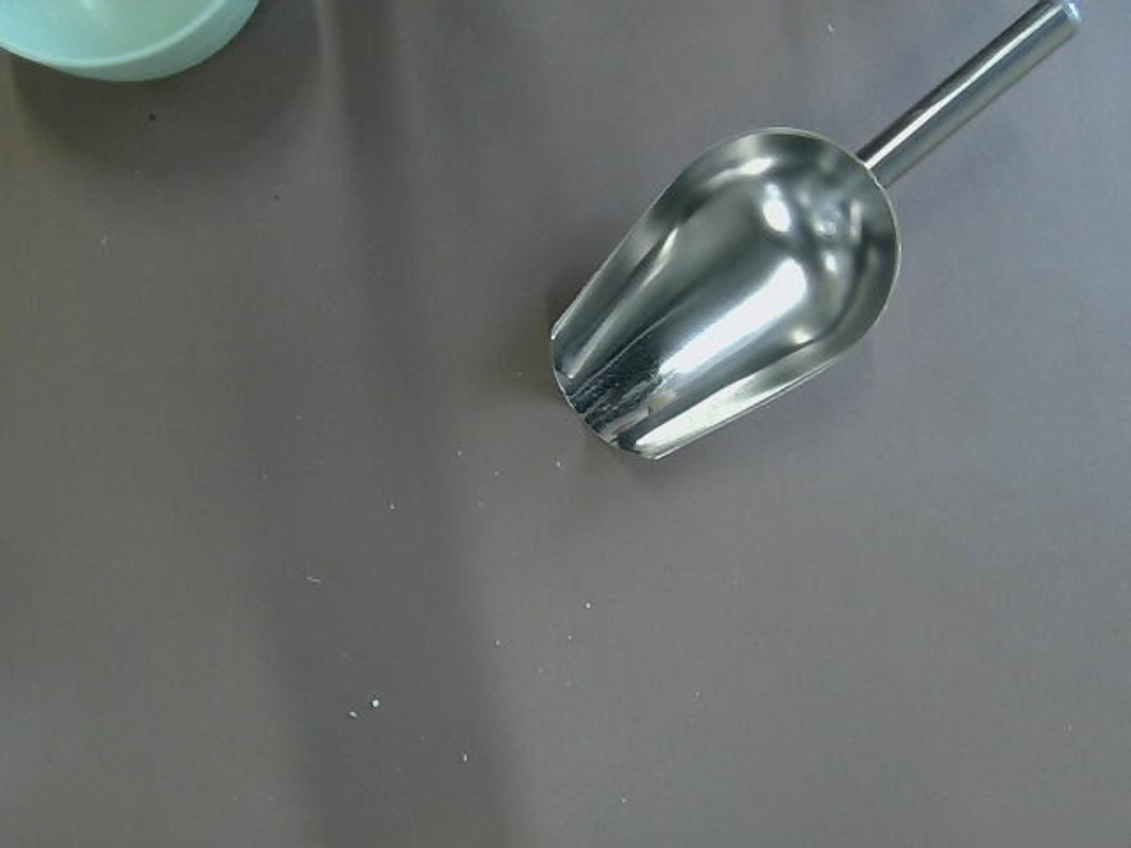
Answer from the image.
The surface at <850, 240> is 33mm above the tabletop.
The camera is 356mm above the tabletop.
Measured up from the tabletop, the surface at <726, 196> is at 29mm.
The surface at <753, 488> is 0mm above the tabletop.
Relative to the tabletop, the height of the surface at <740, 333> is 23mm.
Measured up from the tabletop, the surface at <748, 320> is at 24mm.
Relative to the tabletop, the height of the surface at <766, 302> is 24mm.
